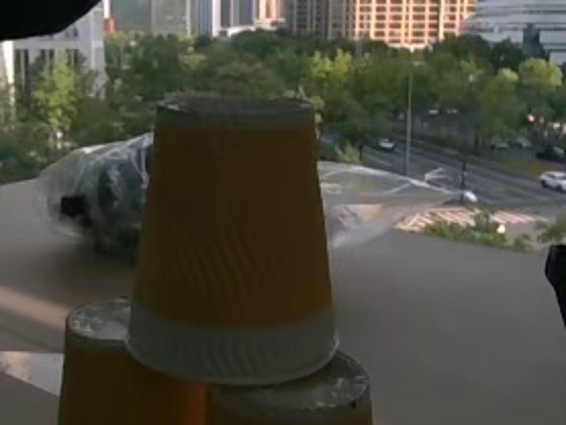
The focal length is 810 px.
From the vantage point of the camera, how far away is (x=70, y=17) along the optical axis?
0.247 m

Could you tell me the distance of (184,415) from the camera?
29.1 centimetres

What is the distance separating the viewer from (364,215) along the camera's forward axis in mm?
649

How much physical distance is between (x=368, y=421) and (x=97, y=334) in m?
0.101

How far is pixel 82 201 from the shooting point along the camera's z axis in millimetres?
658

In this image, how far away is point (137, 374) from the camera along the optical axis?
285 millimetres

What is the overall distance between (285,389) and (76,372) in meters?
0.084

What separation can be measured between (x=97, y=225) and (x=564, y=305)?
0.586 m

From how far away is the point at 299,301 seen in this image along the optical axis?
0.851 feet

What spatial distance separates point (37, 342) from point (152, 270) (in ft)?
0.818

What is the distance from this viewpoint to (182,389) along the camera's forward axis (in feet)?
0.951

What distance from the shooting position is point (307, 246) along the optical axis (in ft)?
0.856

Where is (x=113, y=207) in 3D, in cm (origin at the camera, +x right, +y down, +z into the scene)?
(-13.7, -0.4, 64.3)

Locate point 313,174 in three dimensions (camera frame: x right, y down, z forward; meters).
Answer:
(0.009, -0.012, 0.265)

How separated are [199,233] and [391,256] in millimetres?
451

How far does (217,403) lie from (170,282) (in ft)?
0.136

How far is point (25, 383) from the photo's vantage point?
1.400ft

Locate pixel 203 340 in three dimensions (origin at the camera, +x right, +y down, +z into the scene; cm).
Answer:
(-2.5, 4.0, 25.7)
